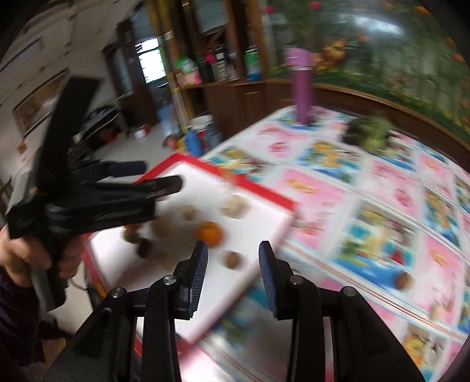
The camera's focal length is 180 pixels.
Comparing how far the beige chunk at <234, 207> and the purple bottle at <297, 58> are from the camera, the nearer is the beige chunk.
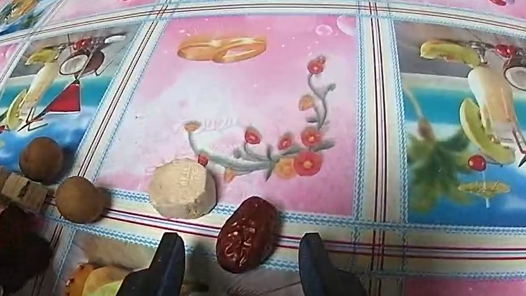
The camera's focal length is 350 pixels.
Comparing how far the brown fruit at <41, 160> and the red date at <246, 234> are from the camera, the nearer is the red date.
